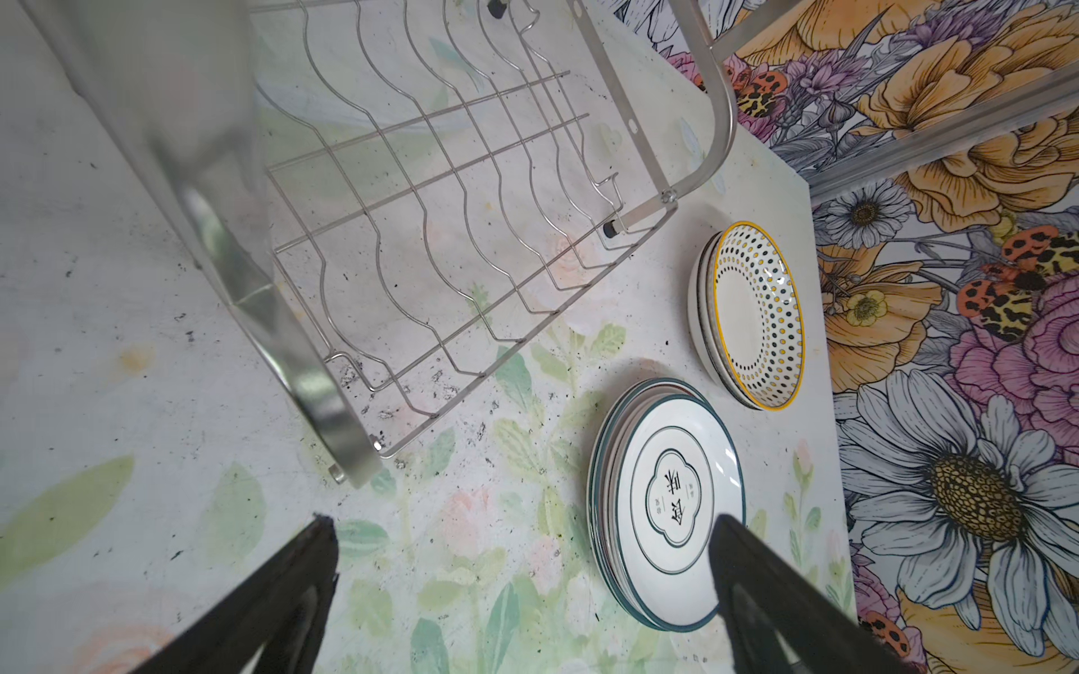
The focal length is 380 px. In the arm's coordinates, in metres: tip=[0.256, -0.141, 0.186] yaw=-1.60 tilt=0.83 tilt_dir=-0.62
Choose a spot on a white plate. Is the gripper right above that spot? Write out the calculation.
White plate: pixel (676, 597)
Spot straight below the gripper: (385, 460)
Gap right in the picture ≈ 0.240 m
Gap up in the picture ≈ -0.120 m
Picture right, in the arm's axes = (cos(yaw), sin(yaw)) = (cos(-1.60), sin(-1.60)) = (-0.029, -1.000)
Picture up, in the arm's axes = (-sin(yaw), cos(yaw)) = (1.000, -0.029)
Move = gap right · picture right + gap up · picture up = 0.240 · (-0.029, -1.000) + (-0.120) · (1.000, -0.029) = (-0.127, -0.237) m
New position = tip + move = (0.256, -0.141) + (-0.127, -0.237) = (0.129, -0.378) m
Length of the move = √((-0.127)² + (-0.237)²) = 0.269 m
Lined up (within 0.02 m)? 0.269 ≥ 0.02, so no
